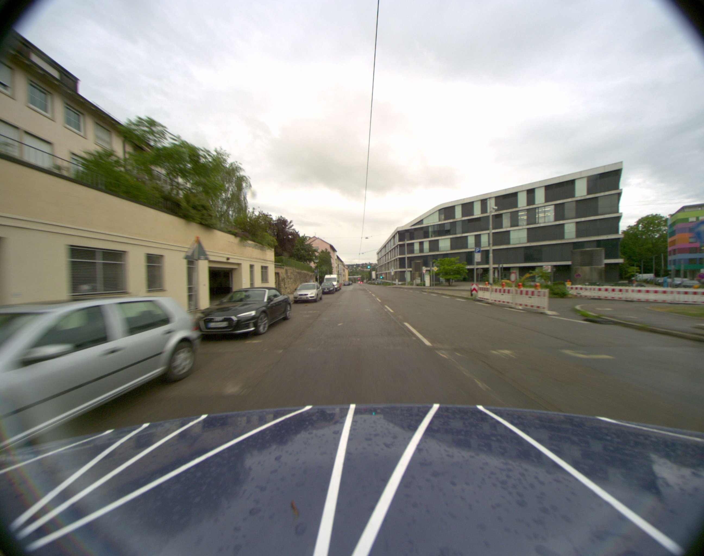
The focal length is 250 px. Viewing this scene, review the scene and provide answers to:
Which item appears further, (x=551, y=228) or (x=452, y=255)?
(x=452, y=255)

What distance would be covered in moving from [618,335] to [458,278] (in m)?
41.5

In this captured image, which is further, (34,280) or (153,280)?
(153,280)

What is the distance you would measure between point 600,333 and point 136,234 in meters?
16.2

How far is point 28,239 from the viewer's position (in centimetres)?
576

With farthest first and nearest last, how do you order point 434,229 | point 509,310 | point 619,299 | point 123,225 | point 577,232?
point 434,229
point 577,232
point 619,299
point 509,310
point 123,225

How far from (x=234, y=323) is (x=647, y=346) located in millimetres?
11392

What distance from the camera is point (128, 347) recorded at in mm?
3122

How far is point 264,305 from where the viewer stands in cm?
811

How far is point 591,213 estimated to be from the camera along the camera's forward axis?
40.8 meters

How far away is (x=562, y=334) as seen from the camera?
858 centimetres

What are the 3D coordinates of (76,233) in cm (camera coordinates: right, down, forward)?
(-756, -129, 675)

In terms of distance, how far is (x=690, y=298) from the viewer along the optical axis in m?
17.7

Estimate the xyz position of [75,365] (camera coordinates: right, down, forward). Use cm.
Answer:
(-321, 97, 286)

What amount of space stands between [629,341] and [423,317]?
23.3ft

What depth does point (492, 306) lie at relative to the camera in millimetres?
15266

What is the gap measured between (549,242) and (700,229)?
74.4 meters

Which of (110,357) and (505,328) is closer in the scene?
(110,357)

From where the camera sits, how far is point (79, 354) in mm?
3109

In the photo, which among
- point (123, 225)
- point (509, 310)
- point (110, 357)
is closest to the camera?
point (110, 357)

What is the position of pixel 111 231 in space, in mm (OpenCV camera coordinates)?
(-7549, -1534, 7707)

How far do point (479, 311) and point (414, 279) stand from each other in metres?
41.1

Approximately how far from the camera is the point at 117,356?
3.05m
